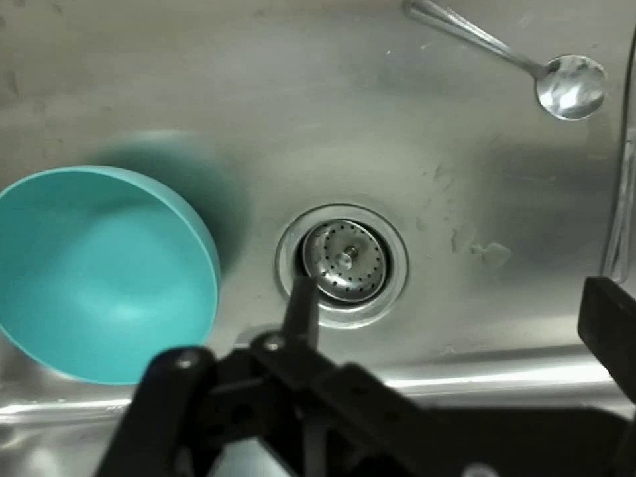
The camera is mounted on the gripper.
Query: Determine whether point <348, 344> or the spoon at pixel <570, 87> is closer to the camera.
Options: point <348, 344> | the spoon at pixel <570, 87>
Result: the spoon at pixel <570, 87>
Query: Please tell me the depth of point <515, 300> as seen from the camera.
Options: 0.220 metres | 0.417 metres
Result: 0.417 metres
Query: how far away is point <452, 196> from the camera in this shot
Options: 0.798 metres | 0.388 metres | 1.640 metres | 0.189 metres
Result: 0.388 metres
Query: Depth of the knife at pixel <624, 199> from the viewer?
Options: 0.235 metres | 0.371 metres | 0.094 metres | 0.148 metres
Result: 0.371 metres
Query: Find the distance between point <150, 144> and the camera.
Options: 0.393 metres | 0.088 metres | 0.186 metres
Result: 0.393 metres
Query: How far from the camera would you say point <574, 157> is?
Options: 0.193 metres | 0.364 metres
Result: 0.364 metres
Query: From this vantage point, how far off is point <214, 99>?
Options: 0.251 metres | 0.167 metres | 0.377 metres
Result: 0.377 metres
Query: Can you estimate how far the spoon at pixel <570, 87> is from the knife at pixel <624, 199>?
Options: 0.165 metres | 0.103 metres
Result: 0.103 metres
